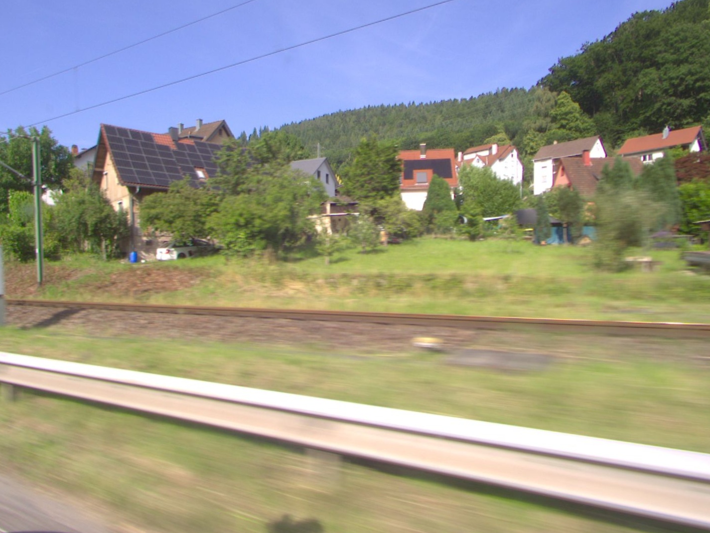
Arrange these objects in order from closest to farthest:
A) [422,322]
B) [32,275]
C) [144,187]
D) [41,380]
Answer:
[41,380], [422,322], [32,275], [144,187]

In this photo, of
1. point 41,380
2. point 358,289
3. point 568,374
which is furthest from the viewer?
point 358,289

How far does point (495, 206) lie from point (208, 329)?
180 feet

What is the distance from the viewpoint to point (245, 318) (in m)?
9.36

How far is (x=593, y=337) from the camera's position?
6.71 m

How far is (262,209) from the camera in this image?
26.7m

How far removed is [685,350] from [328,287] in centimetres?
1287

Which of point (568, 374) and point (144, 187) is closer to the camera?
point (568, 374)

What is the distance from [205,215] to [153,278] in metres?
9.47

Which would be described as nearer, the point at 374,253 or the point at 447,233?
the point at 374,253

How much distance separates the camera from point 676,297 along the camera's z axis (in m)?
12.6

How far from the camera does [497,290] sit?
1490cm

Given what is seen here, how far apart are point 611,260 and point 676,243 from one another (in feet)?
44.6

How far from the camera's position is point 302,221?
26.7m

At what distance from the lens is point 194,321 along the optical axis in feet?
31.0

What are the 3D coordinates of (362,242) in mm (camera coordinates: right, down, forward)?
(420, -1400, 29402)

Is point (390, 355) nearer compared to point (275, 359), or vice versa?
point (275, 359)

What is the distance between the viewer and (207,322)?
365 inches

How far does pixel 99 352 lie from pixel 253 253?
16980mm

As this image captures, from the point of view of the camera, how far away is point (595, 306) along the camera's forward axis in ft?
38.2

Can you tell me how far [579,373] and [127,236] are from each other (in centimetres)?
3384

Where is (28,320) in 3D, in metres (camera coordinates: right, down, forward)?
(-7.87, 1.26, 11.39)

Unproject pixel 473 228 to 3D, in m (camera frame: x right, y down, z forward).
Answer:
(9.50, -2.90, 39.97)
